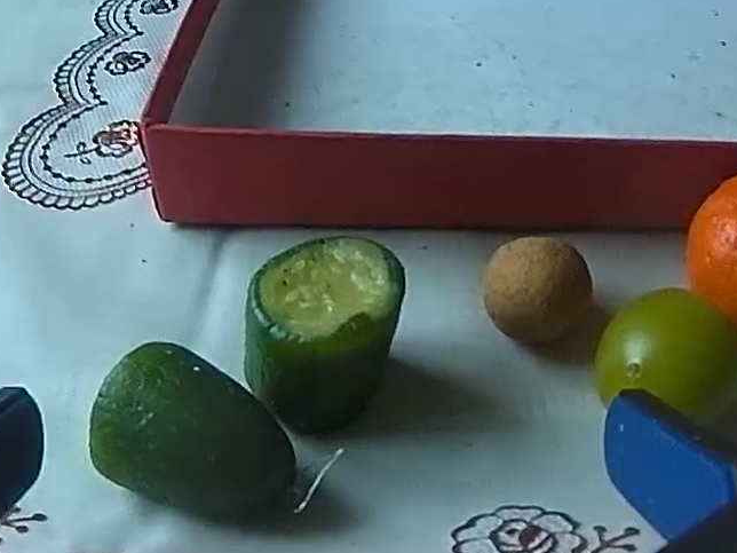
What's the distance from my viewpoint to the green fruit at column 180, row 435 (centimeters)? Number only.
15.8

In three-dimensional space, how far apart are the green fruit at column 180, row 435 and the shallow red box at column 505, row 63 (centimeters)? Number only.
20.0

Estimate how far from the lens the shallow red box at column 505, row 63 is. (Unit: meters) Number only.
0.307

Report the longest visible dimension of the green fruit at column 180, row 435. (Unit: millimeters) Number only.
43

